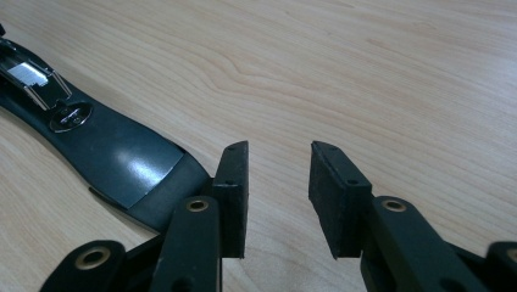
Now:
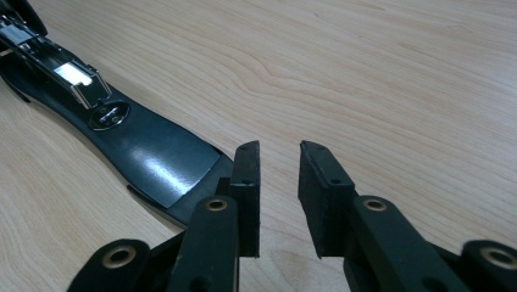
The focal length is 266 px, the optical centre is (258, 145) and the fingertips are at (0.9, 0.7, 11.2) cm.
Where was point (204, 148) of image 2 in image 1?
[168, 147]
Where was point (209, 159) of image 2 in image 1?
[172, 158]
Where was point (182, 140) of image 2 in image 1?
[146, 140]
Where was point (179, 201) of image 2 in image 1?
[140, 201]
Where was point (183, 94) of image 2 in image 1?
[150, 93]
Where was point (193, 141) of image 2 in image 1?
[157, 141]
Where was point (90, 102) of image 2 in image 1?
[48, 103]
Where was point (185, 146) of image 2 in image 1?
[149, 146]
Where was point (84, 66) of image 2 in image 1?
[41, 66]
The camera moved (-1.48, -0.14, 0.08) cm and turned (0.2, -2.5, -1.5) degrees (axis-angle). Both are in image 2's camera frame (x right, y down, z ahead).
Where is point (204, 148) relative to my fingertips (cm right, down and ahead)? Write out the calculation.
In image 1: (168, 147)
Lens distortion: small
With the camera's turn undone = (168, 147) rotated by (-0.2, 2.5, 1.5) degrees = (181, 146)
Shift in x = 181 - 204 = -23 px
Pixels from centre = 181 - 258 = -77 px
Depth = (focal length × move right - pixels from centre × move ahead) / shift = (266 × (-1.48) - (-77) × 0.08) / (-23) = (-393.68 - (-6.16)) / (-23) = -387.52 / (-23) = 16.8 cm
Right of the camera = (x - centre x) × depth / focal length = (204 - 258) × 16.8 / 266 = -3.4 cm
Down from the camera = (y - centre y) × depth / focal length = (148 - 145) × 16.8 / 266 = 0.2 cm
Offset = (right, down, depth) - fingertips = (-3.4, 0.2, 16.8) - (0.9, 0.7, 11.2) = (-4.3, -0.5, 5.6) cm
Between the fingers? no
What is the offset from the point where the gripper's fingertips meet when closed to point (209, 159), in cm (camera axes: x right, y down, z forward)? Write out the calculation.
In image 1: (172, 158)
Lens distortion: small
With the camera's turn undone = (172, 158) rotated by (-0.2, 2.5, 1.5) degrees = (184, 157)
Shift in x = 184 - 209 = -25 px
Pixels from centre = 184 - 258 = -74 px
Depth = (focal length × move right - pixels from centre × move ahead) / shift = (266 × (-1.48) - (-74) × 0.08) / (-25) = (-393.68 - (-5.92)) / (-25) = -387.76 / (-25) = 15.5 cm
Right of the camera = (x - centre x) × depth / focal length = (209 - 258) × 15.5 / 266 = -2.9 cm
Down from the camera = (y - centre y) × depth / focal length = (159 - 145) × 15.5 / 266 = 0.8 cm
Offset = (right, down, depth) - fingertips = (-2.9, 0.8, 15.5) - (0.9, 0.7, 11.2) = (-3.8, 0.1, 4.3) cm
Between the fingers? no
